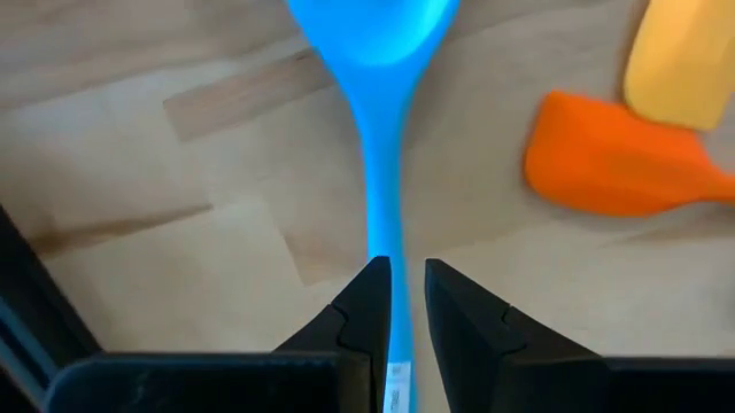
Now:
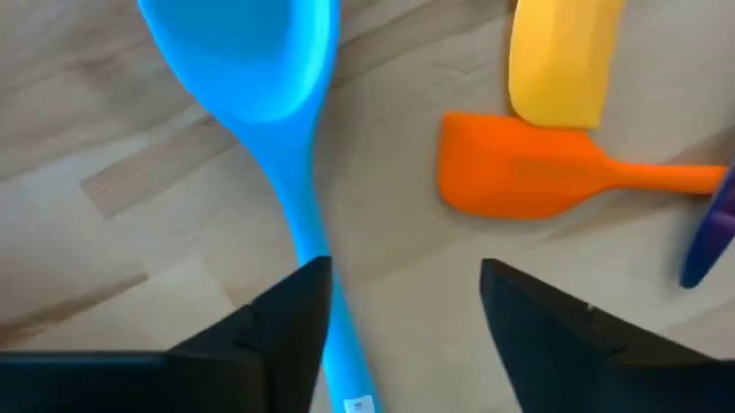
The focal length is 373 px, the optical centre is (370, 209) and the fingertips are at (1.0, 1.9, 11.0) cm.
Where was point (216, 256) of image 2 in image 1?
[282, 199]
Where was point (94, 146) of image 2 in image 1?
[183, 66]
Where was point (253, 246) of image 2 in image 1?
[321, 195]
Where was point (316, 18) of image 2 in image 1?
out of view
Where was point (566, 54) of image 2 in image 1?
[701, 47]
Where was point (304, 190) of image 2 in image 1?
[390, 144]
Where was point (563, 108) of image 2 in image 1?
[680, 105]
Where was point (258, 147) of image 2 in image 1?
[355, 90]
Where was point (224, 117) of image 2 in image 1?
[328, 55]
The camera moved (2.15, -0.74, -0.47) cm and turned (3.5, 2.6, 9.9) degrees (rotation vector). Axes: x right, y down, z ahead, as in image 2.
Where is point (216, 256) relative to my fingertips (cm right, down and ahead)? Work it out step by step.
In image 1: (282, 199)
Lens distortion: small
Without the rotation = (282, 199) rotated by (-3.5, -2.6, -9.9) degrees = (265, 239)
Parallax in x = 265 − 216 = 49 px
Pixels from centre = 265 − 370 = -105 px
Depth = (focal length × move right − pixels from centre × move ahead) / parallax = (373 × 2.15 − (-105) × (-0.47)) / 49 = (801.95 − 49.35) / 49 = 752.6 / 49 = 15.4 cm
Right of the camera = (x − centre x) × depth / focal length = (216 − 370) × 15.4 / 373 = -6.4 cm
Down from the camera = (y − centre y) × depth / focal length = (256 − 209) × 15.4 / 373 = 1.9 cm
Offset = (right, down, depth) − fingertips = (-6.4, 1.9, 15.4) − (1.0, 1.9, 11.0) = (-7.4, 0.0, 4.4) cm
If I closed now, would that point be between the fingertips? no
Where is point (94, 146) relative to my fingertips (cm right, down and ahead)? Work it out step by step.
In image 1: (183, 66)
Lens distortion: small
Without the rotation = (183, 66) rotated by (-3.5, -2.6, -9.9) degrees = (145, 124)
Parallax in x = 145 − 94 = 51 px
Pixels from centre = 145 − 370 = -225 px
Depth = (focal length × move right − pixels from centre × move ahead) / parallax = (373 × 2.15 − (-225) × (-0.47)) / 51 = (801.95 − 105.75) / 51 = 696.2 / 51 = 13.7 cm
Right of the camera ≈ -10.3 cm
Down from the camera ≈ -2.4 cm
Offset = (right, down, depth) − fingertips = (-10.3, -2.4, 13.7) − (1.0, 1.9, 11.0) = (-11.3, -4.3, 2.7) cm
If I closed now, would that point be between the fingertips? no
